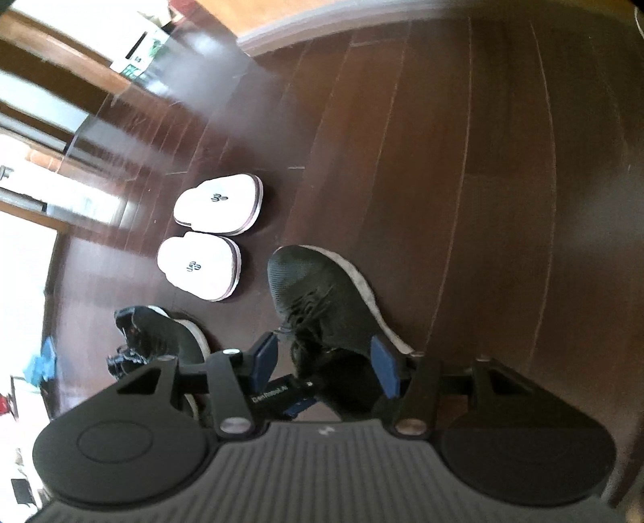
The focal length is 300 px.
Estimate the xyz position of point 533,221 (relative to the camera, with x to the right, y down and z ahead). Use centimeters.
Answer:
(24.0, -5.2, 27.1)

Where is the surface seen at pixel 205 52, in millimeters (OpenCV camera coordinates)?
(-421, -784, 821)

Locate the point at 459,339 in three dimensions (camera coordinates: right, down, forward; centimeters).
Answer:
(15.1, 7.8, 29.1)

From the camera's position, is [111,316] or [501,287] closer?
[501,287]

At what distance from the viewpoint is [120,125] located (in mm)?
1165

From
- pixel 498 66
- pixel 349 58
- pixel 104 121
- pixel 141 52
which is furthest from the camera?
pixel 104 121

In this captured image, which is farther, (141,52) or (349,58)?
(141,52)

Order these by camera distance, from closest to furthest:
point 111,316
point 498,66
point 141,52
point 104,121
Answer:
point 498,66
point 111,316
point 141,52
point 104,121

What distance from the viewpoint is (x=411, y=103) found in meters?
0.376

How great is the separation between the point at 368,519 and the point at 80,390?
1335mm

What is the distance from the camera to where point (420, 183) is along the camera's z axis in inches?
13.75

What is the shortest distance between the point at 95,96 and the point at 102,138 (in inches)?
59.76

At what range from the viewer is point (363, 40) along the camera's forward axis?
1.480 ft

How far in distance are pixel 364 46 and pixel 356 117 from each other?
19.0 centimetres

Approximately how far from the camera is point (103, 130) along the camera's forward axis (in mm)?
1427

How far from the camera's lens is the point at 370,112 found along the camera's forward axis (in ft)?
1.342

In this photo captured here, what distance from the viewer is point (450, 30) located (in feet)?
1.194

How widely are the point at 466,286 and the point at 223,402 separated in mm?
298

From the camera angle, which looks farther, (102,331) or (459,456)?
(102,331)

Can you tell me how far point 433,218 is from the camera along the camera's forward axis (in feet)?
1.093

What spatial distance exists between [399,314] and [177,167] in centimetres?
63.6

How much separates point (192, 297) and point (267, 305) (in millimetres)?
185

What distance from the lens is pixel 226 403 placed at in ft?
0.210
